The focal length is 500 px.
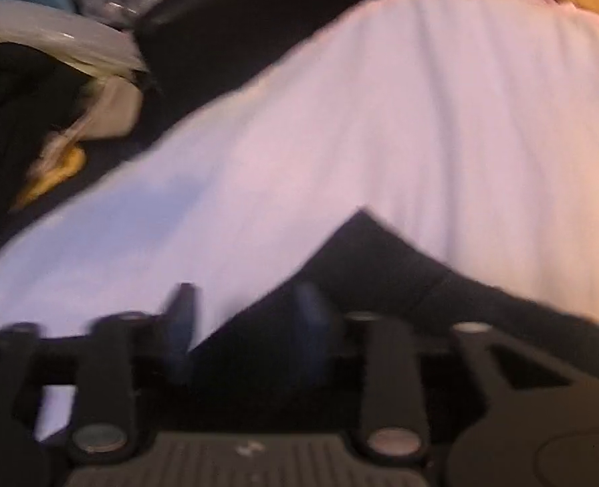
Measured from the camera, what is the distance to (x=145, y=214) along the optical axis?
0.25 m

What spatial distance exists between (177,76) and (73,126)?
0.24 meters

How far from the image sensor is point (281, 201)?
0.754 ft

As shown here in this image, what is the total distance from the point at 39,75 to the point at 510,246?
30.85 inches

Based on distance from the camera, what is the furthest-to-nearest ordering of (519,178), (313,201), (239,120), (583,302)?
1. (239,120)
2. (313,201)
3. (519,178)
4. (583,302)

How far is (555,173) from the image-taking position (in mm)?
190

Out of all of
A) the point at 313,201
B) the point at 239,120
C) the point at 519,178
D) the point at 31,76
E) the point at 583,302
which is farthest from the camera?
the point at 31,76

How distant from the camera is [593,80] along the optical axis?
0.22m

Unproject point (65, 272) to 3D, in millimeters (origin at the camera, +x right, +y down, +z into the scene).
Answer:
(-120, 18, 237)

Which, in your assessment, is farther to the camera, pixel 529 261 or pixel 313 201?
pixel 313 201

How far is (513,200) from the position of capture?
0.621 ft

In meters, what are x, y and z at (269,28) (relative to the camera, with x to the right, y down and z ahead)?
(-0.036, -0.282, 0.611)

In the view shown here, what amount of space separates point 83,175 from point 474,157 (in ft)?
2.08

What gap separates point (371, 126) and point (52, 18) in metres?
0.79

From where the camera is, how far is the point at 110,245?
0.796 feet

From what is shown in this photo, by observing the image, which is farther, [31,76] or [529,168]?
[31,76]

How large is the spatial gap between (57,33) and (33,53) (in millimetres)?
55

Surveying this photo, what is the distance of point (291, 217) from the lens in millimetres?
221

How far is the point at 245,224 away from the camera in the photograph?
226 millimetres

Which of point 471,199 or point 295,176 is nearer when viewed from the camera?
point 471,199

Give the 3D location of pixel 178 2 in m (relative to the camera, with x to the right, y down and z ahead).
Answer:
(-0.146, -0.294, 0.546)

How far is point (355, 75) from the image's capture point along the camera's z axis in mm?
278

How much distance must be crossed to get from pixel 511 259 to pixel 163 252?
0.501ft
